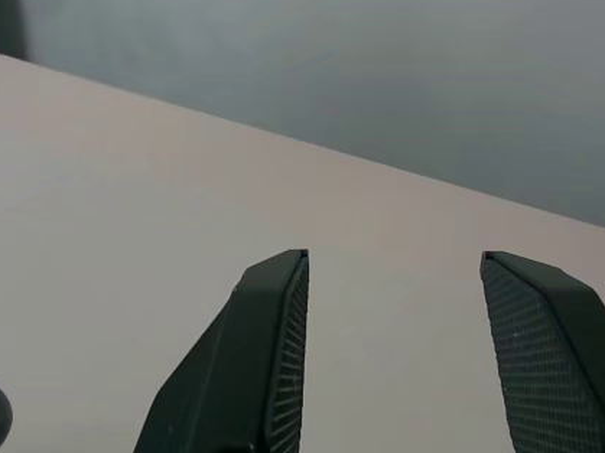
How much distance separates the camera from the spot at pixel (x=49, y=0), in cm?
It's about 91.5cm away.
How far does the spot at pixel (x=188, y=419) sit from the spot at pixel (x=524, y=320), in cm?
Around 4.9cm, point to point.
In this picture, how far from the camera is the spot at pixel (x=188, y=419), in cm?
6.3cm.
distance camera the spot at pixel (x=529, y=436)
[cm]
The spot at pixel (x=529, y=436) sits about 7.9cm away.
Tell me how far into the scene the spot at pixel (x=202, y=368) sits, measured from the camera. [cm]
6.9cm or so.
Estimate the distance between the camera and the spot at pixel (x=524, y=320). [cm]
8.1cm or so.
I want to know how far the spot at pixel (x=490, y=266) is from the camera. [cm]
Approximately 9.7cm.
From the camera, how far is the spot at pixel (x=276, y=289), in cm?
That's 7.9cm.
